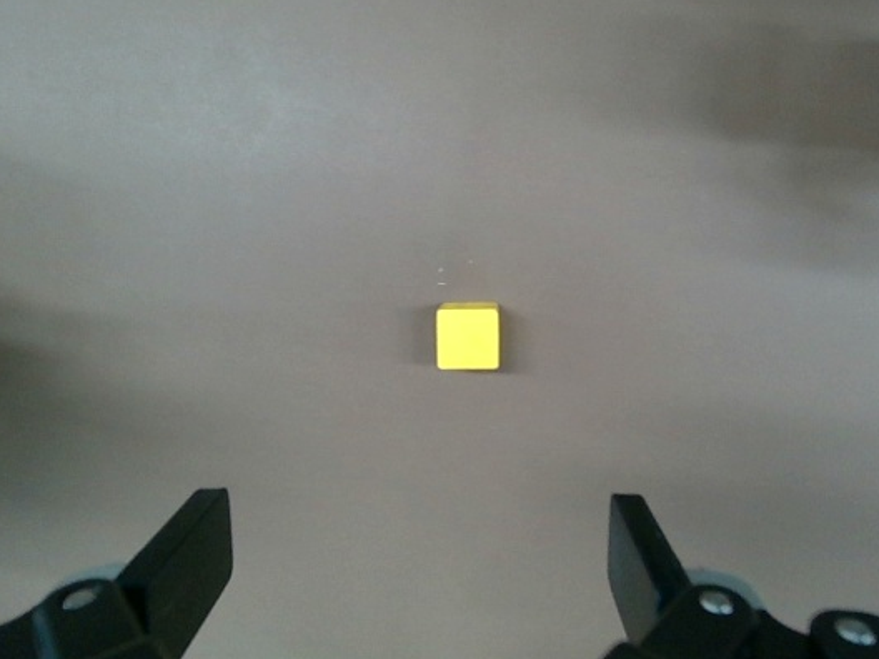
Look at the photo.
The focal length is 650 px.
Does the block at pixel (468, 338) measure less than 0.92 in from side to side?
No
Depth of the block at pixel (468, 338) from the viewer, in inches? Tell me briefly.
Depth: 20.6 in.
